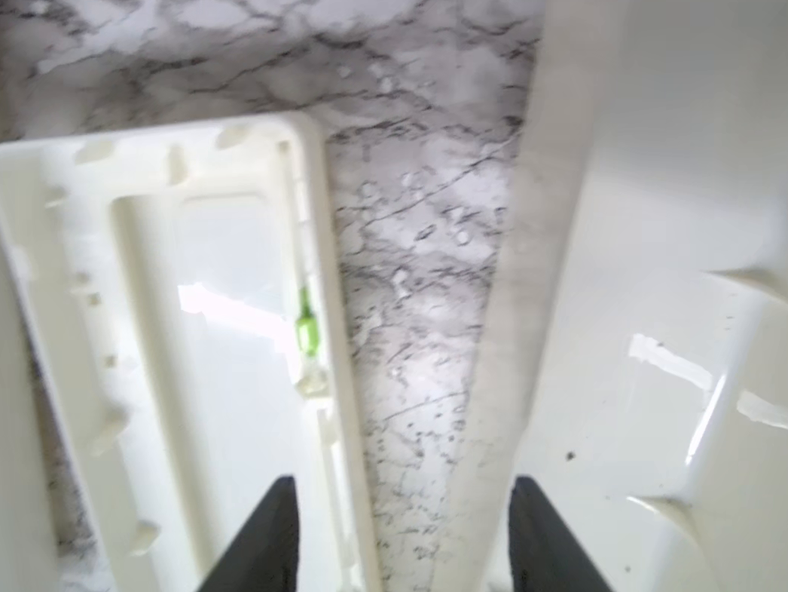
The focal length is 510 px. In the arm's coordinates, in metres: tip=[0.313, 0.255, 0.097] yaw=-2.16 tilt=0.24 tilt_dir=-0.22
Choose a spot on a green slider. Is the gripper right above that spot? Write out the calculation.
Green slider: pixel (303, 326)
Going straight down, the gripper lands at: (433, 323)
Error right in the picture ~ -0.046 m
Error up in the picture ~ -0.003 m
Picture right, in the arm's axes = (cos(yaw), sin(yaw)) = (cos(-2.16), sin(-2.16)) = (-0.556, -0.831)
Picture up, in the arm's axes = (-sin(yaw), cos(yaw)) = (0.831, -0.556)
Move = error right * picture right + error up * picture up = -0.046 * (-0.556, -0.831) + (-0.003) * (0.831, -0.556) = (0.023, 0.040) m
Target = tip + move = (0.313, 0.255) + (0.023, 0.040) = (0.336, 0.295) m
Distance to move = sqrt(0.023**2 + 0.040**2) = 0.046 m
Lined up (within 0.02 m)? 0.046 >= 0.02, so no
